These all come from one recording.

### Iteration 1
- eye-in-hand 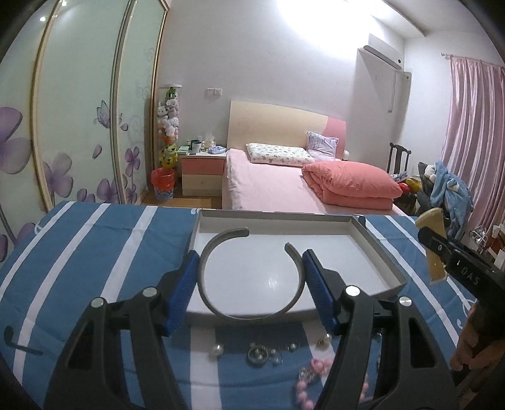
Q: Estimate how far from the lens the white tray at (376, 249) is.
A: Looks like 0.30 m.
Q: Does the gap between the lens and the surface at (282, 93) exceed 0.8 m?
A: yes
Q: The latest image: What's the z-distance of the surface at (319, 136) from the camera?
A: I'd estimate 2.05 m.
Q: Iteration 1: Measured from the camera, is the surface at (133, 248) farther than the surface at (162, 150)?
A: no

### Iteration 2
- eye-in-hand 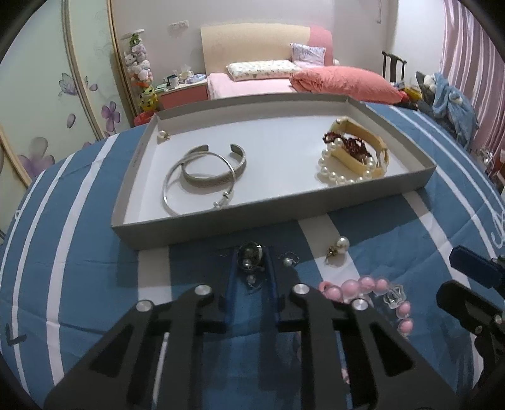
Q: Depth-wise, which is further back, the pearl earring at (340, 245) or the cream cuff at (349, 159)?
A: The cream cuff is farther.
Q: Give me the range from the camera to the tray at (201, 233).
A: It's roughly 0.13 m from the lens.
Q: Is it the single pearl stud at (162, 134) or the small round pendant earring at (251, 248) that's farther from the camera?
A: I think the single pearl stud.
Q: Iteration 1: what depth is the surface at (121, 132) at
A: I'd estimate 1.19 m.
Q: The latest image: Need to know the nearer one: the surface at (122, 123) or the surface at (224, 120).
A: The surface at (224, 120) is closer to the camera.
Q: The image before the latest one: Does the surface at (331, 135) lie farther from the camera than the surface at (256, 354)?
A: yes
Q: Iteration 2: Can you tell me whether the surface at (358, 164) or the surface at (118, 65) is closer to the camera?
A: The surface at (358, 164).
